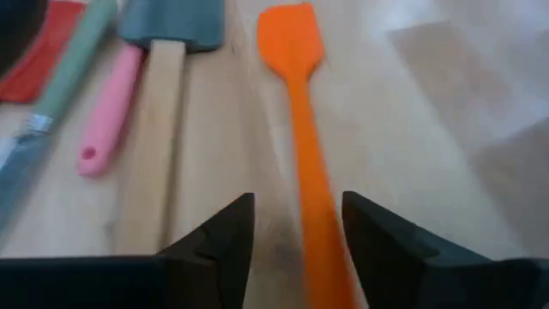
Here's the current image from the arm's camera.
What's the left-right, up-down, front-back correction to get the jaws on the green handle at x=52, y=106?
Answer:
0.131 metres to the left / 0.031 metres up / 0.052 metres forward.
How far is the pink handle at x=99, y=138 displaced sideways from the gripper fingers?
Answer:
0.098 metres to the left.
Would the hand remain short of the pink handle at x=99, y=138 following a 0.06 metres forward move along its axis? True or false?
Answer:
False.
To get my fingers lined up with the orange utensil handle at x=330, y=290, which way and how far do I move sideways?
Answer:
0.010 metres to the right.
In the image, to point at the orange utensil handle at x=330, y=290, up or down for the end effector?
Answer:
Down.
